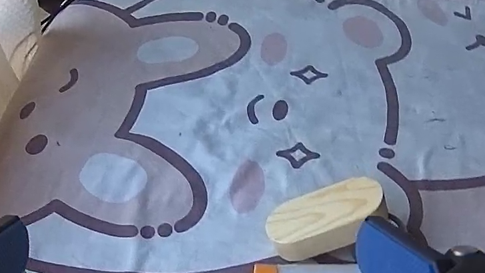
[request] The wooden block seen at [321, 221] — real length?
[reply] 87 mm
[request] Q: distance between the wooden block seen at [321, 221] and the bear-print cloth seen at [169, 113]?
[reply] 188 mm
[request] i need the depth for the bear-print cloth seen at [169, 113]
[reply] 473 mm
